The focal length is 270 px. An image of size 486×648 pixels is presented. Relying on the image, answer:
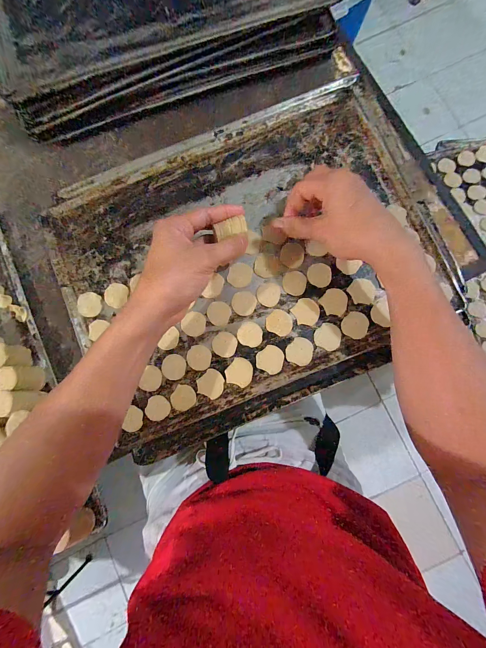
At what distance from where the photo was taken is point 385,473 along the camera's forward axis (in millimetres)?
1094

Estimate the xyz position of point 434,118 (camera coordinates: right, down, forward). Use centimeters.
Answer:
(96.3, -103.0, 136.0)

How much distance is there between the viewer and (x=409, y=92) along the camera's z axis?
1453mm

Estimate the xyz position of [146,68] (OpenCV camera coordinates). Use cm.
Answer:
(-13.4, -35.5, 37.7)

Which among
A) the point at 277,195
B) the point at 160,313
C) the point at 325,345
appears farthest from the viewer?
the point at 277,195

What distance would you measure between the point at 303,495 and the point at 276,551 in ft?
0.244

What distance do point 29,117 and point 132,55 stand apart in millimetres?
162

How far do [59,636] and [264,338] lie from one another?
1418 mm

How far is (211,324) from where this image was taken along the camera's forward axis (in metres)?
0.341

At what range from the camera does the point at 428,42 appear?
1429mm

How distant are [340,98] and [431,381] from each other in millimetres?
377

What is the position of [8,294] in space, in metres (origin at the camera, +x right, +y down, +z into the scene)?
(-0.322, -0.040, 0.372)

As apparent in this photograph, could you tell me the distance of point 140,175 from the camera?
0.367 m

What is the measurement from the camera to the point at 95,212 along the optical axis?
36.3cm

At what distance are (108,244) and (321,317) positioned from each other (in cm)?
29.4

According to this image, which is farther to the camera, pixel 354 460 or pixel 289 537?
pixel 354 460

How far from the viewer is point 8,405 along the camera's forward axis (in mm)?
320

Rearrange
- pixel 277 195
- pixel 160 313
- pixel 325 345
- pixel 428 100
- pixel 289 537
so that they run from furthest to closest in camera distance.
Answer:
pixel 428 100, pixel 277 195, pixel 325 345, pixel 289 537, pixel 160 313

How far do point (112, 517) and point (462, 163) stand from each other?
160.9 cm

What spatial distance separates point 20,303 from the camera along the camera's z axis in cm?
36.8

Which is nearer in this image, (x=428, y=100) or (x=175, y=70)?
(x=175, y=70)

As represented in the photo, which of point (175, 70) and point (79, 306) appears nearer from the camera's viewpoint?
point (79, 306)

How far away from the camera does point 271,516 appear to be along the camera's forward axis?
29.0cm
